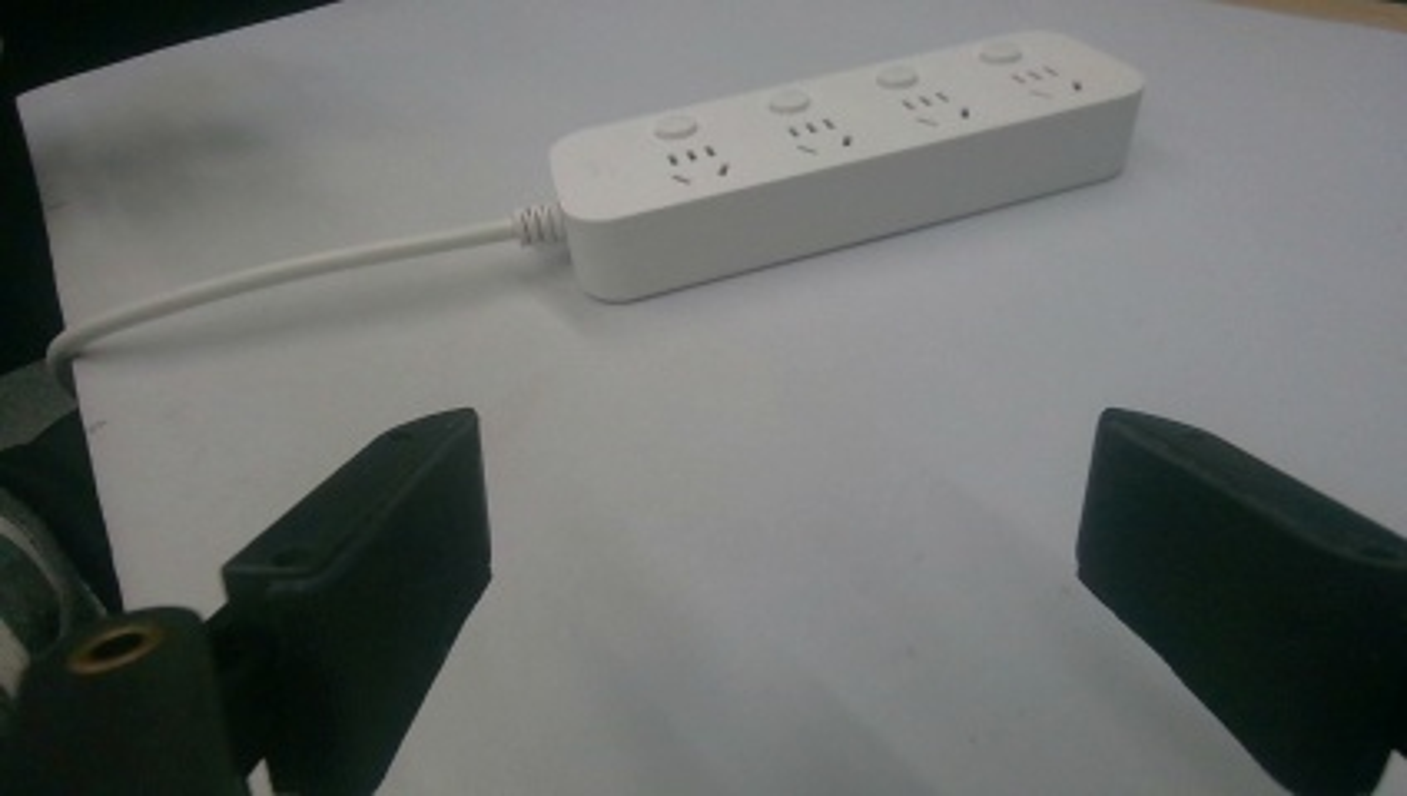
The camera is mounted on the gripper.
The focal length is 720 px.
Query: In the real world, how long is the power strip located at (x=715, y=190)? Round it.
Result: Approx. 0.19 metres.
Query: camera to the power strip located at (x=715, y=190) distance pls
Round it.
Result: Approx. 0.22 metres.
